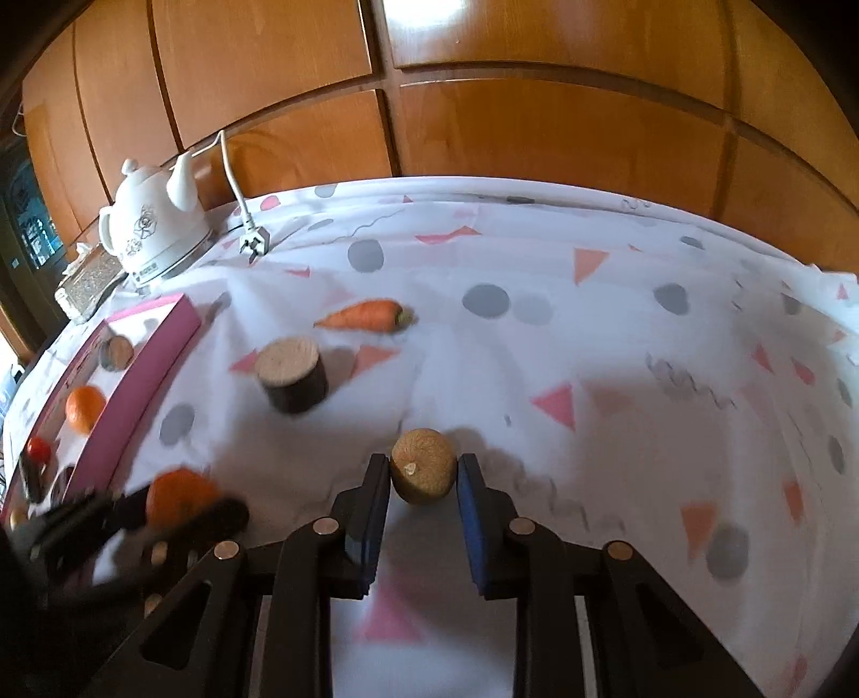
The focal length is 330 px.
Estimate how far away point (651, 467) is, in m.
0.122
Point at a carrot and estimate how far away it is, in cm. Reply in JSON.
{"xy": [380, 313], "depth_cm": 19.0}
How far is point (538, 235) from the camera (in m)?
0.250
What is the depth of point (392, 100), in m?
0.273
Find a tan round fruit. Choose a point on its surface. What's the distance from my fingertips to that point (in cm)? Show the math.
Where the fingertips would meet: at (424, 465), depth ≈ 12.9 cm
Tan round fruit: at (422, 456), depth ≈ 11.4 cm
Forward = object depth − fingertip depth = 11.4 − 12.9 = -1.5 cm
Right of the fingertips ≈ -0.1 cm
Down from the fingertips ≈ -0.7 cm
Straight-line distance = √(forward² + right² + down²) = √((-1.5)² + (-0.1)² + (-0.7)²) = 1.7 cm
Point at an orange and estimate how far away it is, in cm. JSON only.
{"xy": [180, 493], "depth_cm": 10.3}
